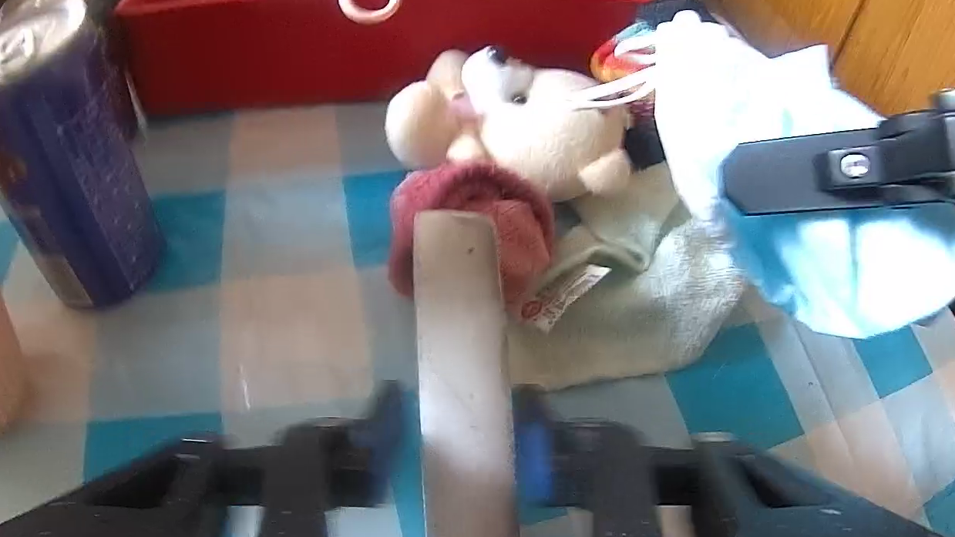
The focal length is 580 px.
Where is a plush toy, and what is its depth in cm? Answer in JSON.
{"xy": [504, 111], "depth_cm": 22.0}
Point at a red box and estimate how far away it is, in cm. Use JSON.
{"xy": [204, 45], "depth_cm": 23.8}
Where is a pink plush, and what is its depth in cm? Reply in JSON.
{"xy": [479, 187], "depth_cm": 19.8}
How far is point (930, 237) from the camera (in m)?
0.098
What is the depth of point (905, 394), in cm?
20.6
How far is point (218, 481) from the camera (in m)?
0.080
